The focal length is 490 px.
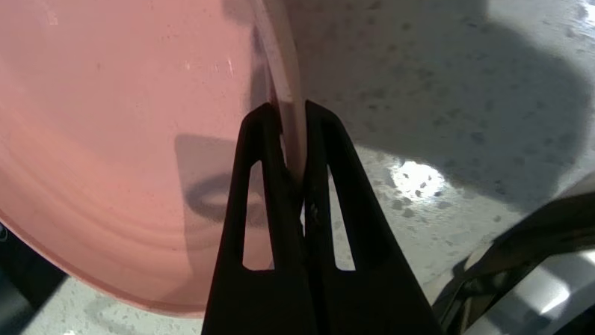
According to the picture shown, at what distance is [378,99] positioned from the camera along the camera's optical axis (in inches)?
5.97

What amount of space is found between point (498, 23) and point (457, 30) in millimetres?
10

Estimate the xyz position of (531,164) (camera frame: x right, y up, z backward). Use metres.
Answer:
(0.065, 0.001, -0.144)

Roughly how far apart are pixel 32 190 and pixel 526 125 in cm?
20.0

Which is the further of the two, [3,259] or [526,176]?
[3,259]

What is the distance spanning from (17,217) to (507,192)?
20.0 cm

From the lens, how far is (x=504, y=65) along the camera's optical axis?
0.450ft

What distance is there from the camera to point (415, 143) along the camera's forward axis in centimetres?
15.2

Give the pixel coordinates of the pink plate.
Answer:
[54,72]

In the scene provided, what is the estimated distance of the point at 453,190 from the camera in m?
0.153

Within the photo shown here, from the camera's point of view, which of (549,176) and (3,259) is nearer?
(549,176)

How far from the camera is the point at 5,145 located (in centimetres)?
20.8

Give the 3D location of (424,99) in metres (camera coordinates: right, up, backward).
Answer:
(0.037, 0.021, -0.147)

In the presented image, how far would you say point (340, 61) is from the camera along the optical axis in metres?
0.152

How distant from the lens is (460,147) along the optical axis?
149 mm

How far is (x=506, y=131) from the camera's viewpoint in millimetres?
143

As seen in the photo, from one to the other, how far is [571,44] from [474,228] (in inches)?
2.31
